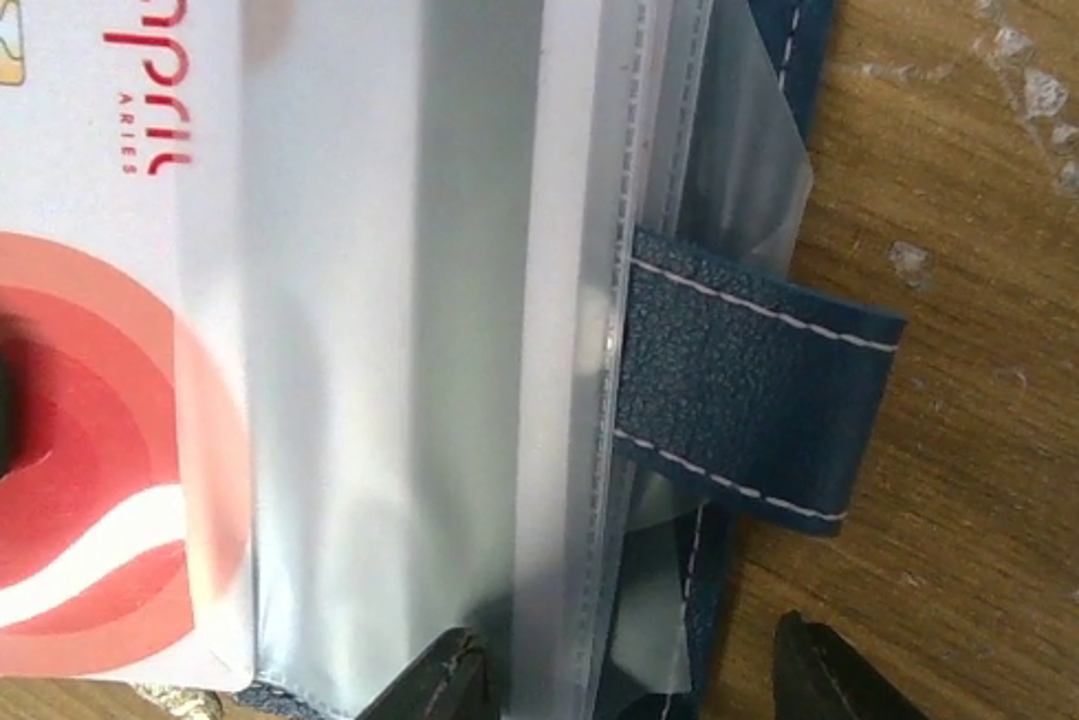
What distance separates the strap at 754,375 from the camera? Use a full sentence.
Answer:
From the lens, the strap at 754,375 is about 3.1 in away.
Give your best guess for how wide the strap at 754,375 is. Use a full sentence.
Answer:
From the image, the width of the strap at 754,375 is estimated at 0.9 in.
